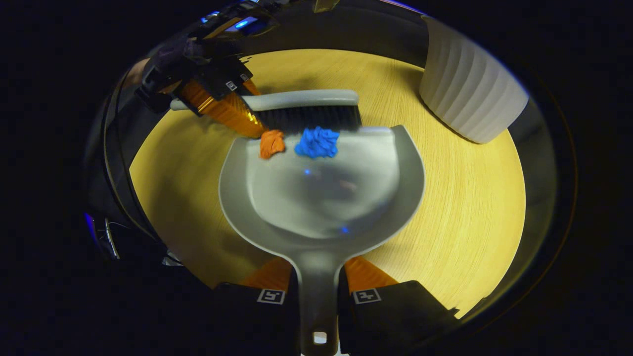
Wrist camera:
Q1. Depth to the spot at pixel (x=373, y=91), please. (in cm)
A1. 22.9 centimeters, roughly.

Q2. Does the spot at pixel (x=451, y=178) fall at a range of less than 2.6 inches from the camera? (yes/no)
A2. no

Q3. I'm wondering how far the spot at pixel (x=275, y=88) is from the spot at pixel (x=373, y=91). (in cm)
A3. It's about 19.6 centimeters.

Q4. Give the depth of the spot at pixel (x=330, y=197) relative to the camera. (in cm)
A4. It's roughly 16.5 centimeters from the lens.

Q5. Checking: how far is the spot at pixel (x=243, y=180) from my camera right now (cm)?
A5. Around 17.9 centimeters.

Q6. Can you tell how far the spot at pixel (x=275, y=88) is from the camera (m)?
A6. Close to 0.266 meters.

